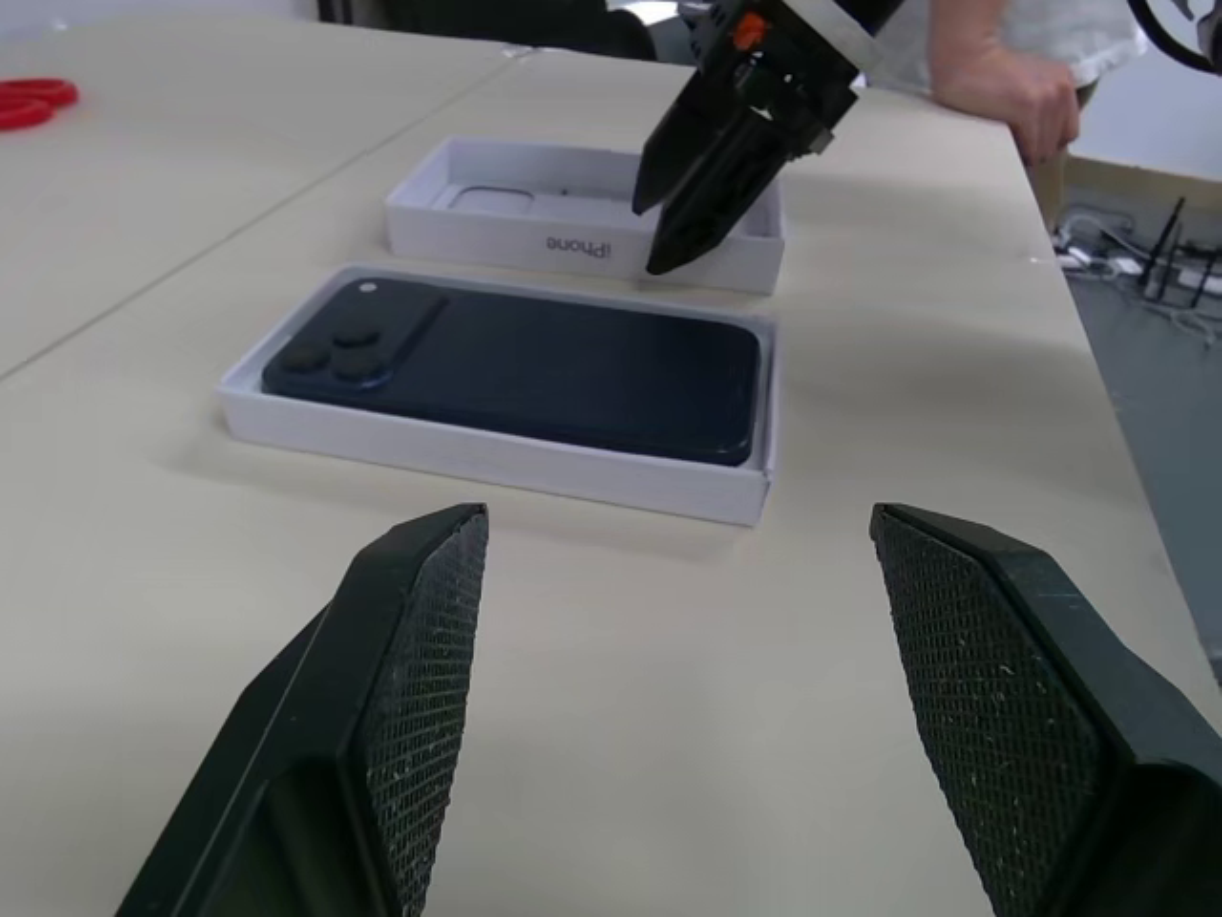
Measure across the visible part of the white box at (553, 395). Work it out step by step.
Real size ≈ 17.4 cm
Endpoints: (247, 355), (774, 424)
Size in the image = √((774 − 247)² + (424 − 355)²) = 531 px
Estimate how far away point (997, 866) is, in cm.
7.1
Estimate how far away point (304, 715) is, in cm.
6.0
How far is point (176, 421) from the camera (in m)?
0.254
